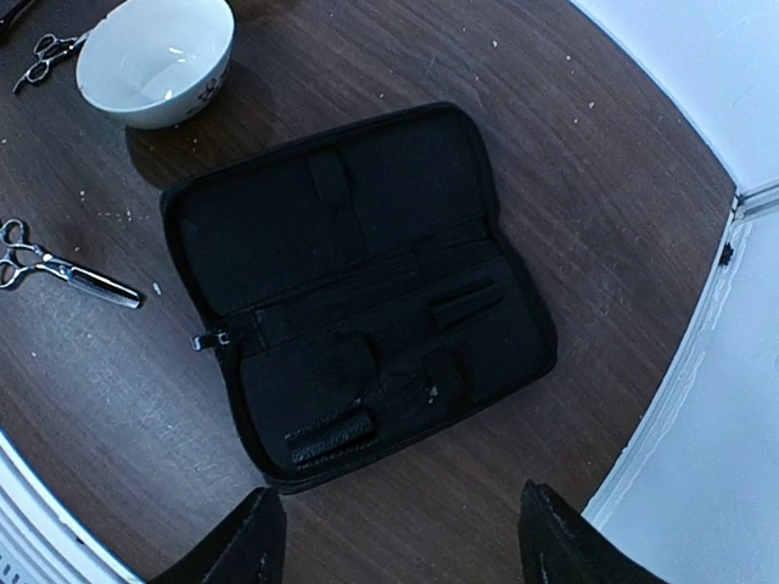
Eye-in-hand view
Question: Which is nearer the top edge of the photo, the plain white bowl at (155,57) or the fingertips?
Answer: The plain white bowl at (155,57).

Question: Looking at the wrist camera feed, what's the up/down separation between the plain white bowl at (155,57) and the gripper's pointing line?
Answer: Up by 154 millimeters.

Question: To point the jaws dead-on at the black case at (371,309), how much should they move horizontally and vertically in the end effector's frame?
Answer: Left by 18 millimeters and down by 34 millimeters.

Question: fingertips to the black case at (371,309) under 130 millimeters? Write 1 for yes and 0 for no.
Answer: 0

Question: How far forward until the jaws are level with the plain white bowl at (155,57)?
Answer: Approximately 242 millimeters.

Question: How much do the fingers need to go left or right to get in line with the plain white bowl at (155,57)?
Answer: Left by 193 millimeters.

